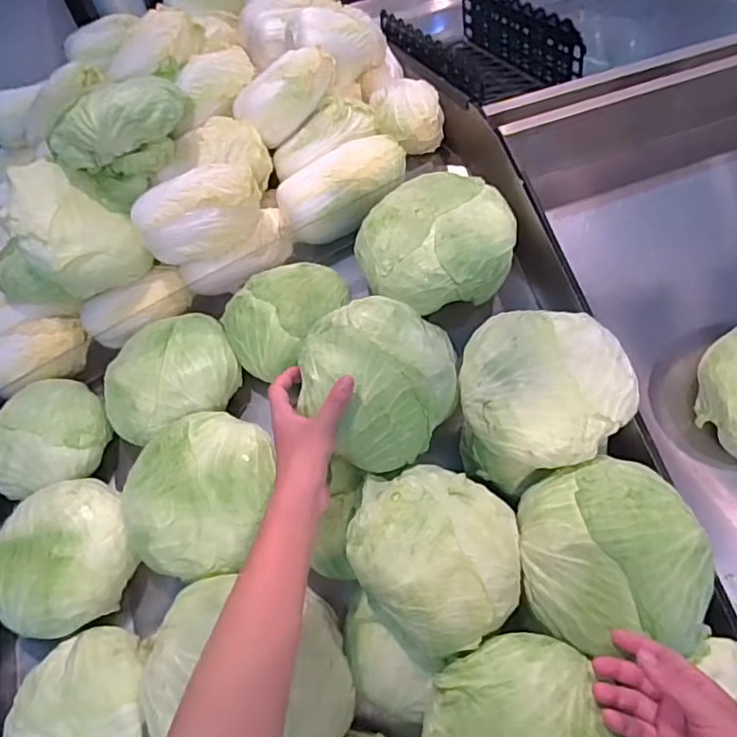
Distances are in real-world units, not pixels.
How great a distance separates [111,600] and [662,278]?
85.8cm

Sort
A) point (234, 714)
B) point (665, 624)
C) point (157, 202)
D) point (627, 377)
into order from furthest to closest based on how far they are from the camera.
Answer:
1. point (157, 202)
2. point (627, 377)
3. point (665, 624)
4. point (234, 714)

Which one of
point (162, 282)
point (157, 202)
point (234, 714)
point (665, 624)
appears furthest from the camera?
point (162, 282)

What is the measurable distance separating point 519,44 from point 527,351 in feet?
2.421

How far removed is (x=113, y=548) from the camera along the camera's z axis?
2.361 ft

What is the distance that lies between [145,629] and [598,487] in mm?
585

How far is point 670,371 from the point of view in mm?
811

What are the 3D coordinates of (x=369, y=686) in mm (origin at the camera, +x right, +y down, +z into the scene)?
(2, 337, 615)

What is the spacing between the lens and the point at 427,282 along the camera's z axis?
2.362 feet

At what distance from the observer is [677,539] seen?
584mm

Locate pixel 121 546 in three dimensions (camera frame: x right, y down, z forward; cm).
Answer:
(-30.8, 22.2, 72.4)

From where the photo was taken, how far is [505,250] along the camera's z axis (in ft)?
2.419

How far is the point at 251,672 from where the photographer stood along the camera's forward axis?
43.7 centimetres

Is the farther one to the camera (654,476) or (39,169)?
(39,169)

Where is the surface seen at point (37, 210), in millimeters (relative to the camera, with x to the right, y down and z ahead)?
(-440, -210, 771)

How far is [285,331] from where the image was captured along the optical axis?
0.767m

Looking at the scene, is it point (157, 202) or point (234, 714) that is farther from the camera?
point (157, 202)

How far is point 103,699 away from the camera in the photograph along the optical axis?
0.627 m

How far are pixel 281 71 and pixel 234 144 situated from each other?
0.132 meters

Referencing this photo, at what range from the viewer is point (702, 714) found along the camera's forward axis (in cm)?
44.5

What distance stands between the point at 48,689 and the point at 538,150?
97.1 centimetres

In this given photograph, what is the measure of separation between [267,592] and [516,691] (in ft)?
0.811

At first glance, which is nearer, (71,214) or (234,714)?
(234,714)
